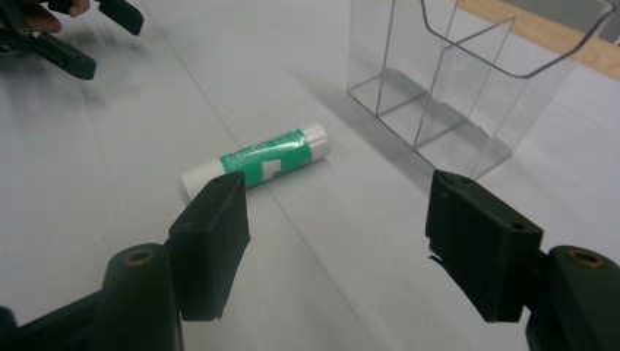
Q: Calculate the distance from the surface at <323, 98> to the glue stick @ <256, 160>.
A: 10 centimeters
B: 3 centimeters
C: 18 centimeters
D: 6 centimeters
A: A
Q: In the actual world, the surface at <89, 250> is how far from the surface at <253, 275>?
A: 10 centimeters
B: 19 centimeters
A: A
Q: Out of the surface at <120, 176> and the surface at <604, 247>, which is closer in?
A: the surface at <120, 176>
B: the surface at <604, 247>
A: B
